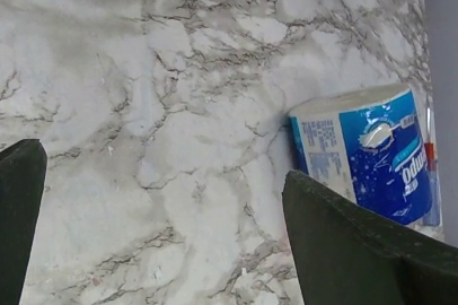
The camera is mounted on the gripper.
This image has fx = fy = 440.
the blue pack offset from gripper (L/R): Right: 6 inches
